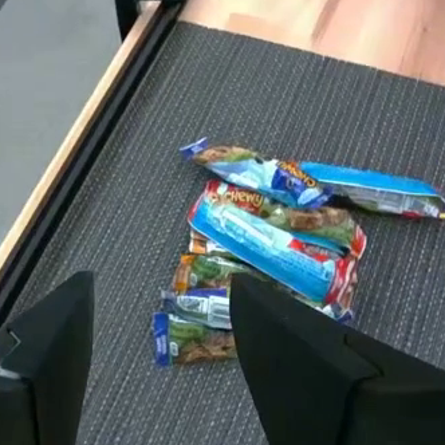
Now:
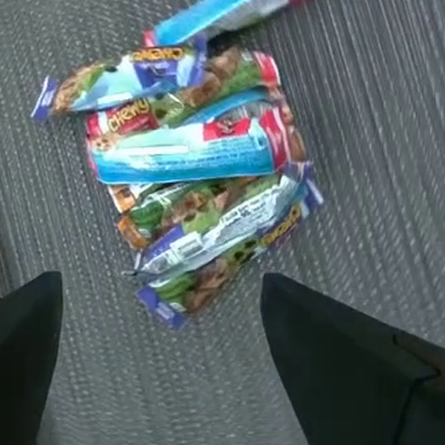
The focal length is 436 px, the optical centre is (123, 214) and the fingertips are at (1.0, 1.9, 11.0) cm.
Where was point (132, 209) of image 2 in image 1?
[199, 255]
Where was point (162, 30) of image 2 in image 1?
[307, 166]
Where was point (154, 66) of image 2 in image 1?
[290, 178]
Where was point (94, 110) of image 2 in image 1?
[221, 179]
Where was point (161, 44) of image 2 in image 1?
[303, 171]
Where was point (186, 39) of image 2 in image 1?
[321, 181]
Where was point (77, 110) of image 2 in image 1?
[210, 170]
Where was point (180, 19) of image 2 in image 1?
[323, 168]
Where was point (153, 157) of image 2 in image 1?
[244, 232]
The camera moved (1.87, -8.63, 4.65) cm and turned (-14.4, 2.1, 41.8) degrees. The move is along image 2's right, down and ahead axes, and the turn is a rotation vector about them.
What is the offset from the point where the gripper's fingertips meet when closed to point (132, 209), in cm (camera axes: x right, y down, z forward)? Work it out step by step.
In image 1: (199, 255)
Lens distortion: small
With the camera's turn undone = (199, 255) rotated by (14.4, -2.1, -41.8) degrees = (155, 97)
Disparity in y = 97 - 209 = -112 px
Pixels from centre = 97 - 214 = -117 px
Depth = (focal length × move down - pixels from centre × move ahead) / disparity = (436 × (-8.63) - (-117) × 4.65) / (-112) = (-3762.68 - (-544.05)) / (-112) = -3218.63 / (-112) = 28.7 cm
Right of the camera = (x - centre x) × depth / focal length = (132 - 123) × 28.7 / 436 = 0.6 cm
Down from the camera = (y - centre y) × depth / focal length = (209 - 214) × 28.7 / 436 = -0.3 cm
Offset = (right, down, depth) - fingertips = (0.6, -0.3, 28.7) - (1.0, 1.9, 11.0) = (-0.4, -2.2, 17.7) cm
Between the fingers? no
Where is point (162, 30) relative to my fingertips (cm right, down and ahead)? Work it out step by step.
In image 1: (307, 166)
Lens distortion: small
With the camera's turn undone = (307, 166) rotated by (14.4, -2.1, -41.8) degrees = (181, -58)
Disparity in y = -58 - 30 = -88 px
Pixels from centre = -58 - 214 = -272 px
Depth = (focal length × move down - pixels from centre × move ahead) / disparity = (436 × (-8.63) - (-272) × 4.65) / (-88) = (-3762.68 - (-1264.8)) / (-88) = -2497.88 / (-88) = 28.4 cm
Right of the camera = (x - centre x) × depth / focal length = (162 - 123) × 28.4 / 436 = 2.5 cm
Down from the camera = (y - centre y) × depth / focal length = (30 - 214) × 28.4 / 436 = -12.0 cm
Offset = (right, down, depth) - fingertips = (2.5, -12.0, 28.4) - (1.0, 1.9, 11.0) = (1.5, -13.9, 17.4) cm
Between the fingers? no
